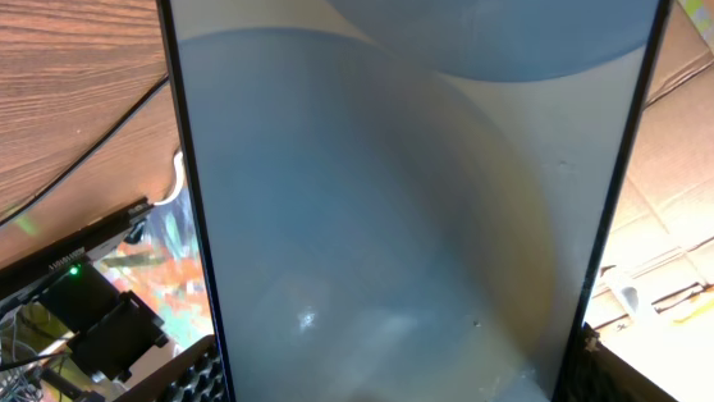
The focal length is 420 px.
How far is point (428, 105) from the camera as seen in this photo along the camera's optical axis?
66 mm

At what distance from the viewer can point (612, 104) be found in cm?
6.4

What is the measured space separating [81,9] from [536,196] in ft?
0.813

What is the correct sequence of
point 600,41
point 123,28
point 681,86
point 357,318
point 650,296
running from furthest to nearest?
point 650,296, point 681,86, point 123,28, point 357,318, point 600,41

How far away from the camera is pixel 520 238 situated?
7.3 centimetres

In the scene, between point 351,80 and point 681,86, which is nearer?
point 351,80

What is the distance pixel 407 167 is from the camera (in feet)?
0.228

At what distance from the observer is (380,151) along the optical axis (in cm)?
6.9

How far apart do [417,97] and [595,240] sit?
0.042 metres

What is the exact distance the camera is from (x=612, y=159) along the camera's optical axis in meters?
0.067

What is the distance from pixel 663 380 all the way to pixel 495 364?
3.825 ft

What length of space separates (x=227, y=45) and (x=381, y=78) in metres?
0.024

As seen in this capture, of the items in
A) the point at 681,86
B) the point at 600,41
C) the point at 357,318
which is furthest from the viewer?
the point at 681,86

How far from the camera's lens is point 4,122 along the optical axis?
0.819 feet

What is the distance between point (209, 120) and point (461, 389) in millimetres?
73

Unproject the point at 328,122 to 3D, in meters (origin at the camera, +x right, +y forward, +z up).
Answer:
(-0.005, 0.067, 0.013)

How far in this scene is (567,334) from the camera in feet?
0.263

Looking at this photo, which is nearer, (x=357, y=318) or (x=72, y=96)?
(x=357, y=318)

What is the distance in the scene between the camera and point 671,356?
90.7cm

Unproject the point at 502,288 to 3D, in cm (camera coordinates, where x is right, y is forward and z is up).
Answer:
(2.8, 7.7, -1.7)

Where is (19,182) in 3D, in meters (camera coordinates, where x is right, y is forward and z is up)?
(-0.249, 0.318, 0.014)

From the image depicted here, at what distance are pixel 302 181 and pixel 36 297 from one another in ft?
1.716

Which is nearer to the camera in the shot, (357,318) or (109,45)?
(357,318)
